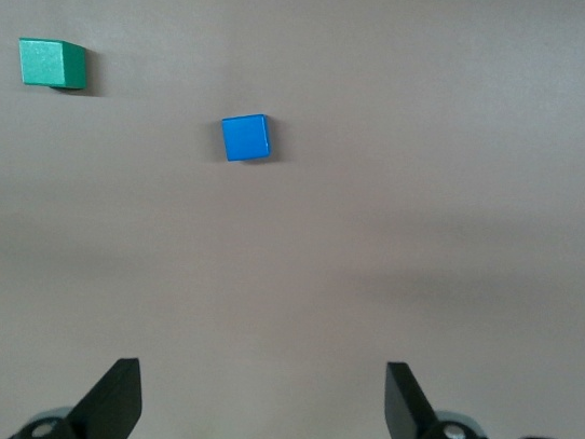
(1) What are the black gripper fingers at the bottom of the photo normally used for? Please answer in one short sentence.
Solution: They are normally used for grasping and holding objects.
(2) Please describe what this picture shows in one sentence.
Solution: The picture shows a green block and a blue block resting on a plain greyish surface, with two black gripper fingers visible at the bottom edge.
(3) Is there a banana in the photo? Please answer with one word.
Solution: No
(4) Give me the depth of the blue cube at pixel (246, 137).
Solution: 48.7 cm
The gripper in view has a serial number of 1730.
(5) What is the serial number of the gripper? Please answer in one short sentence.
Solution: The serial number of the gripper is 1730.
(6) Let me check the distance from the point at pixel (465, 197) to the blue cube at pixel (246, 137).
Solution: 29.6 cm
